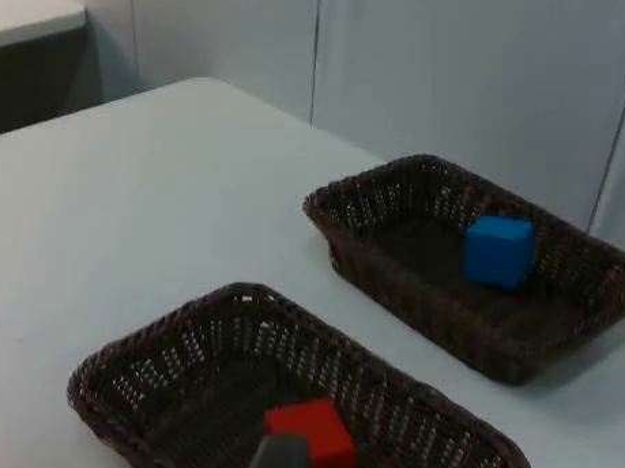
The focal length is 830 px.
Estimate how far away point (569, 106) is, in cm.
81.7
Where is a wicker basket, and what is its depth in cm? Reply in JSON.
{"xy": [392, 221], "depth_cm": 86.8}
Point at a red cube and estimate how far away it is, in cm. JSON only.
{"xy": [313, 421], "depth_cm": 56.9}
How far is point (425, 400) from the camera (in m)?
0.59
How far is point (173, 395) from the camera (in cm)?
64.9
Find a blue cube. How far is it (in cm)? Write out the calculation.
Pixel: (499, 244)
Opposite edges: (465, 247), (532, 256)
Apparent size = √((532 − 465)² + (256 − 247)²) = 68 px
Physical size ≈ 6.2 cm
Distance from the camera = focal length × physical size / apparent size = 830 × 6.2 / 68 = 75.7 cm
